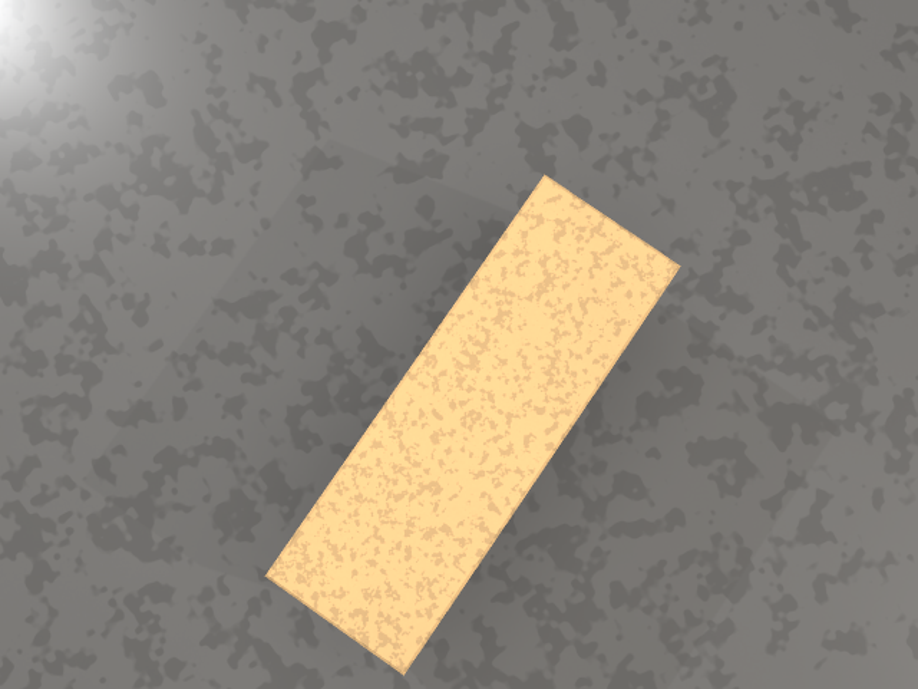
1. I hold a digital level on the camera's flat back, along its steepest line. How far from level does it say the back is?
5 deg
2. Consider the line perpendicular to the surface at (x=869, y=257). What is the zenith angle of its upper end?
0 deg
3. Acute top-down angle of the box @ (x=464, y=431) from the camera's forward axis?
36 deg
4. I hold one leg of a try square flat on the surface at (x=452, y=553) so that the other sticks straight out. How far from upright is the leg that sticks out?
0 deg
